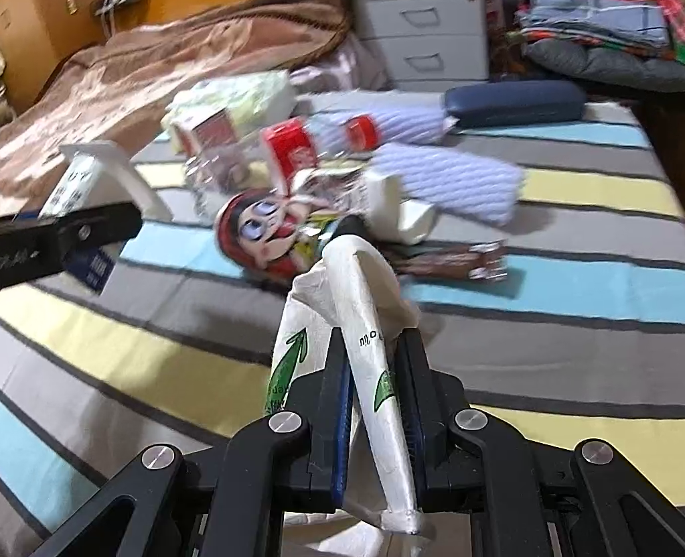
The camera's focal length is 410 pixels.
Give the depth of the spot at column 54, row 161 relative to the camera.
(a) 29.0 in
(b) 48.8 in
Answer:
(a) 29.0 in
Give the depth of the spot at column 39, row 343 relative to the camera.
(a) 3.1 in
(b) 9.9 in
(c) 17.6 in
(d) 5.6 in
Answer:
(b) 9.9 in
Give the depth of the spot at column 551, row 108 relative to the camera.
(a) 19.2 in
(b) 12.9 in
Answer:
(b) 12.9 in
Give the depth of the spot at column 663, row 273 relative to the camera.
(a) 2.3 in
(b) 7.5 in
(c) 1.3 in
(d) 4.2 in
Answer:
(b) 7.5 in
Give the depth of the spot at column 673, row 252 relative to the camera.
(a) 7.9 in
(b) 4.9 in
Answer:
(a) 7.9 in
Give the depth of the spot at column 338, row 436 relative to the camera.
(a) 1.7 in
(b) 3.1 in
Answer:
(b) 3.1 in
